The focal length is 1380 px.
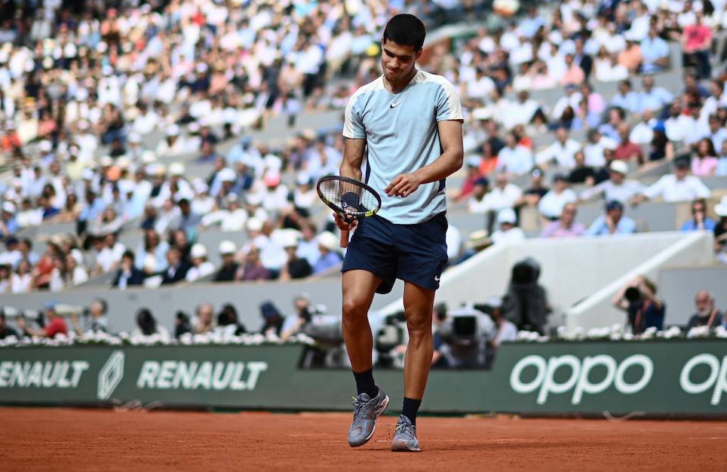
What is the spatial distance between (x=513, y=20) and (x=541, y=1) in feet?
2.22

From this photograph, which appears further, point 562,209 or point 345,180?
point 562,209

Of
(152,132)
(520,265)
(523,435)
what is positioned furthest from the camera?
(152,132)

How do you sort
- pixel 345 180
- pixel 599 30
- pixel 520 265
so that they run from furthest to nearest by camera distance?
pixel 599 30
pixel 520 265
pixel 345 180

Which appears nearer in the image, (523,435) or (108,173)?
(523,435)

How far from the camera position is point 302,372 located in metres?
16.9

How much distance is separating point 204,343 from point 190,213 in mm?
6814

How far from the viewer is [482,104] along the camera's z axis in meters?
24.5

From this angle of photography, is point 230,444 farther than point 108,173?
No

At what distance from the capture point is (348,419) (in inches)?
547

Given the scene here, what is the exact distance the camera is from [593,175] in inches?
795

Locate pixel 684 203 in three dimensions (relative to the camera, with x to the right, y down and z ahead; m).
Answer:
(4.33, -0.43, 18.54)

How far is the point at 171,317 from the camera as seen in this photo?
21.9 meters

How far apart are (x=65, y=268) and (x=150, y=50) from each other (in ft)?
35.3

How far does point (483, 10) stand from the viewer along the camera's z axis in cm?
2868

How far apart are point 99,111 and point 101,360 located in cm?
1478

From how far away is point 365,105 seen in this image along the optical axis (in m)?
7.88

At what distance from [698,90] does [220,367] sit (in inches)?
345

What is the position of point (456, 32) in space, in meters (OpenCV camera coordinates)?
(1.96, -4.30, 28.96)

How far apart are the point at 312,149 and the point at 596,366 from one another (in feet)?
35.6

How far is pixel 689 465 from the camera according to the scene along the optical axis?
6.56 m

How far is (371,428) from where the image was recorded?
7.78 meters

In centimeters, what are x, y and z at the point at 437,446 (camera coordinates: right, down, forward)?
(43, 123, 811)
